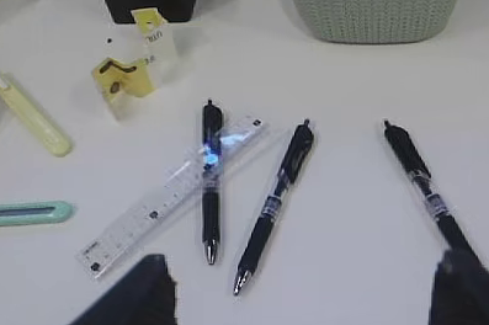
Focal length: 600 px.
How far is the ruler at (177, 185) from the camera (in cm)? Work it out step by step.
Real span ≈ 15.6 cm
Edges: (86, 266), (255, 118)
Span in pixels = √((255 - 86)² + (266 - 118)²) = 225 px
Distance = focal length · real span / span in pixels = 600 · 15.6 / 225 = 41.6 cm
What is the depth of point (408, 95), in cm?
47.8
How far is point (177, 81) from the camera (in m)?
0.514
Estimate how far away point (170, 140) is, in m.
0.473
